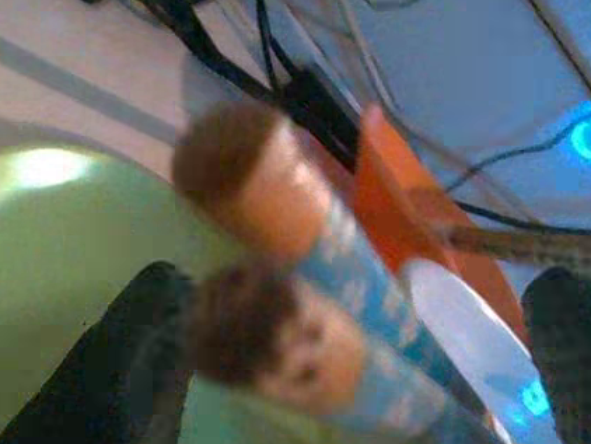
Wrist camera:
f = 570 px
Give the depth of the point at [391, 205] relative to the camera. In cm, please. Approx. 27.1 cm
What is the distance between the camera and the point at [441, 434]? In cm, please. Approx. 8.1 cm
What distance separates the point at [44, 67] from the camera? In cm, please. Approx. 19.9 cm
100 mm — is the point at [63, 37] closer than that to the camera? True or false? False
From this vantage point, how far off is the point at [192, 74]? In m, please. Approx. 0.298 m
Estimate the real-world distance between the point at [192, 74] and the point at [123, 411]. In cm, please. Approx. 25.5 cm
